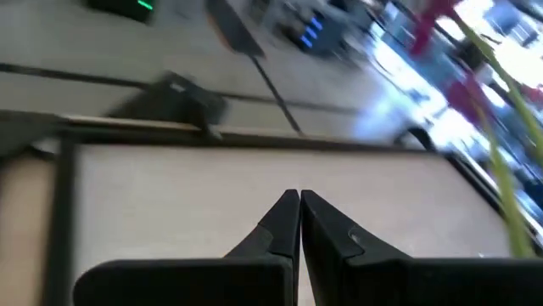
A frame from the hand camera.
farther of point <415, 111> and point <209, 20>:
point <415, 111>
depth reading for point <212, 34> (m):
2.5
depth of point <244, 184> (m):
0.4
point <396, 216> distance to camera (m):
0.5
depth reading for point <145, 44> (m):
1.9
point <230, 85> observed depth (m):
2.1
